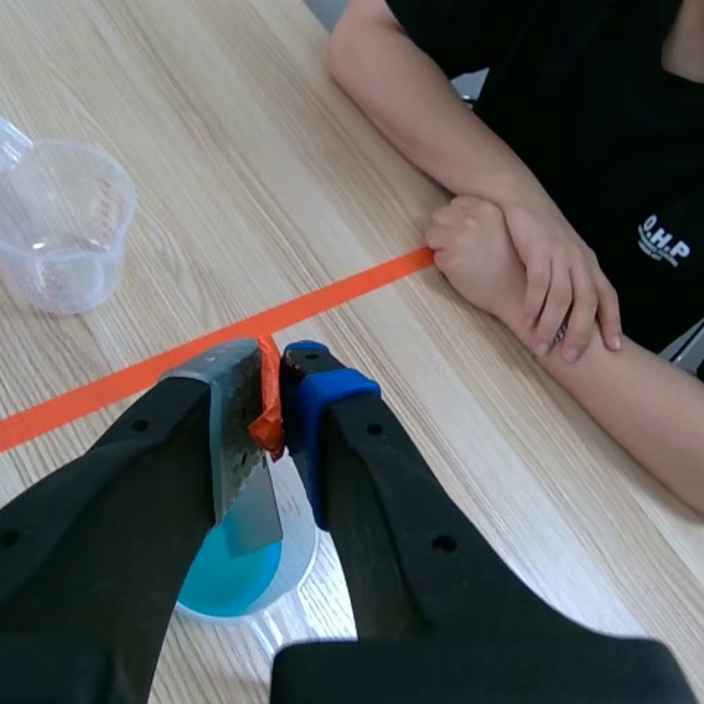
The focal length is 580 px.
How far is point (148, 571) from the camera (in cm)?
8.4
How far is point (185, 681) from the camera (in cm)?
32.5
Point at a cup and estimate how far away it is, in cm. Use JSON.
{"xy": [49, 201], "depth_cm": 39.4}
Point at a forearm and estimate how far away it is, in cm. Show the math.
Position in the image: (651, 407)
Endpoints: (638, 458), (703, 386)
Size in the image = √((703 - 638)² + (458 - 386)²) = 97 px
Actual size ≈ 7.9 cm
Depth = focal length × actual size / size in the image = 580 × 7.9 / 97 = 47.2 cm
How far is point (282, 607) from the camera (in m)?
0.359
